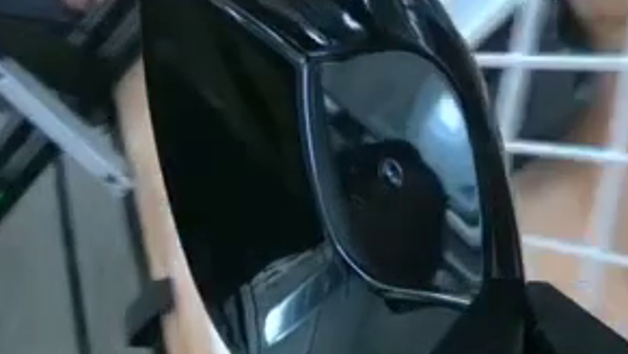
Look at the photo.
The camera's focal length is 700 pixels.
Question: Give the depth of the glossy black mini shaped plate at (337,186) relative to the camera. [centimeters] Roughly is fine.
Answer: Approx. 12 centimeters.

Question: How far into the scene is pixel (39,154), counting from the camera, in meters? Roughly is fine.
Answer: Approx. 0.70 meters.

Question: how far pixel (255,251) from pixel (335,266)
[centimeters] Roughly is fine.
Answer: Approx. 2 centimeters.

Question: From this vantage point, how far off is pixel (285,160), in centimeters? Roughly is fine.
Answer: Approx. 13 centimeters.

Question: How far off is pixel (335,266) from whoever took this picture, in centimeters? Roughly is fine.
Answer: Approx. 13 centimeters.

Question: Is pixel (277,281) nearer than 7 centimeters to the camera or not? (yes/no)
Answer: No.

